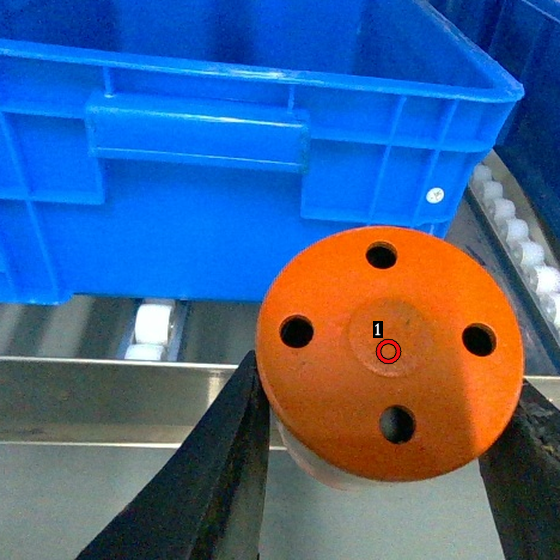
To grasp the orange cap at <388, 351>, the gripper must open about 4.1 cm.
